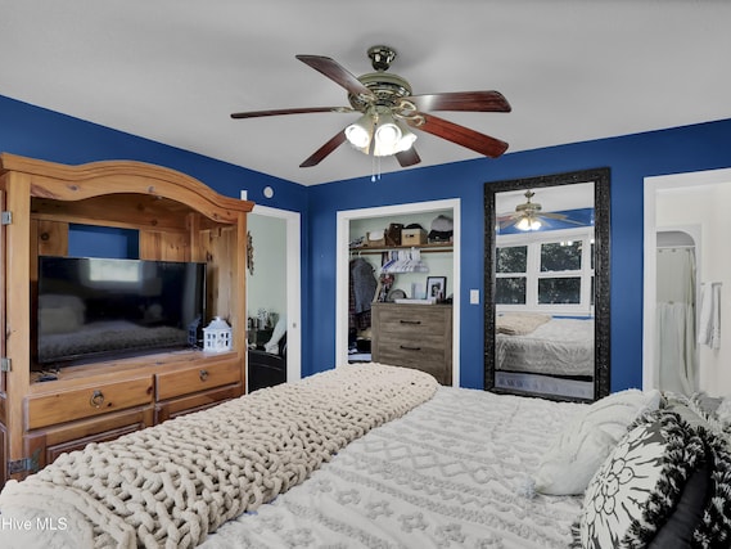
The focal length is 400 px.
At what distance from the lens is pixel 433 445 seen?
150cm

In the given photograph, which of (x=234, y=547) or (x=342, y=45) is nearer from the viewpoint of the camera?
(x=234, y=547)

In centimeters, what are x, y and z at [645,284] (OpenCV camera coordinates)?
(198, 7, 284)

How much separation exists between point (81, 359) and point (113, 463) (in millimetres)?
1649

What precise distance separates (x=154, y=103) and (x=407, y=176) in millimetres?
2225

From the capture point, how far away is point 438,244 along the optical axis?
14.3 ft

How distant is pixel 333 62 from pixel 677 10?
4.44 ft

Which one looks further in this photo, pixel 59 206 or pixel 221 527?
pixel 59 206

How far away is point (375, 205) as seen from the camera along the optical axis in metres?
4.02

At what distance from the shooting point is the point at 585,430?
1250 millimetres

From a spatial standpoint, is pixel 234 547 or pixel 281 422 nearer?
pixel 234 547

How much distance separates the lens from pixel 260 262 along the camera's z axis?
5.55 metres

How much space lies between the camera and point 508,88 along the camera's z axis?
219 centimetres

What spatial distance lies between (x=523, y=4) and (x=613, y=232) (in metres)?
2.01

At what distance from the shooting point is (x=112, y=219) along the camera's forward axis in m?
2.75

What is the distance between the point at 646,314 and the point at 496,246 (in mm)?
1158

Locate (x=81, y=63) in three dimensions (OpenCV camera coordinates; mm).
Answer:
(-1379, -1023, 1917)

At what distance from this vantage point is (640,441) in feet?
3.09

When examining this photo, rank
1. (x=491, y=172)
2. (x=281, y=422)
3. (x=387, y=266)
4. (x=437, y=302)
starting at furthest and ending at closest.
(x=387, y=266), (x=437, y=302), (x=491, y=172), (x=281, y=422)

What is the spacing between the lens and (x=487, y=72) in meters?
2.02

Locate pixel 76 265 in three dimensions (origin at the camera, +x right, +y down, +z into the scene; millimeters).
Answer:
(-1709, -53, 2334)

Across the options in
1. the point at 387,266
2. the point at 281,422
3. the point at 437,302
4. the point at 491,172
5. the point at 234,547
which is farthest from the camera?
the point at 387,266

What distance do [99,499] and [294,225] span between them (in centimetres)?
351
